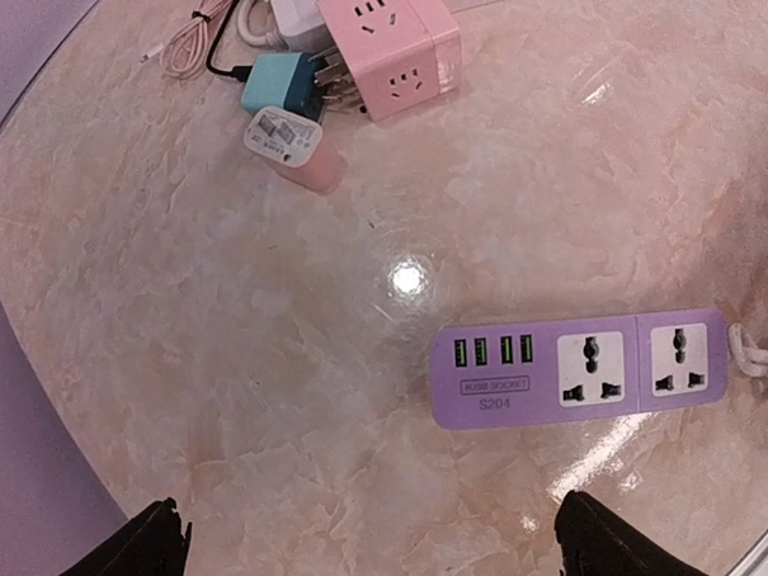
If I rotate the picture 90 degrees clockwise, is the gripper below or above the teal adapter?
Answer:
below
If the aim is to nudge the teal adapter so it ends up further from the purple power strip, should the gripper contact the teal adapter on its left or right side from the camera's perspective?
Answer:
right
